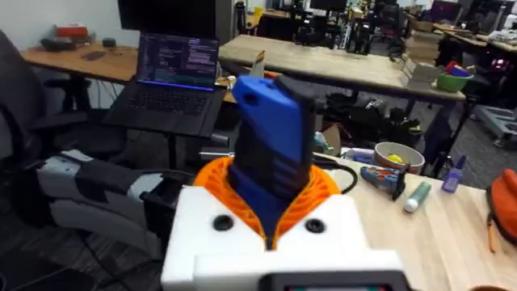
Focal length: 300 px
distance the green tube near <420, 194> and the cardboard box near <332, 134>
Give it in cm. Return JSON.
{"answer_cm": 45.7}
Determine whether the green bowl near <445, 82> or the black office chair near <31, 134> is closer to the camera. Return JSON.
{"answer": "black office chair"}
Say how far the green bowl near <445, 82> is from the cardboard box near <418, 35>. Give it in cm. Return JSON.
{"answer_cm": 48.4}
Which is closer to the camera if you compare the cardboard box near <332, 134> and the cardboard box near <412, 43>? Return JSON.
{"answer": "cardboard box near <332, 134>"}
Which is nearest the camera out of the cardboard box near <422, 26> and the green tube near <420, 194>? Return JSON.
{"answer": "green tube"}
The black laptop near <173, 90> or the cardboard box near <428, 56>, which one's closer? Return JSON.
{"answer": "black laptop"}
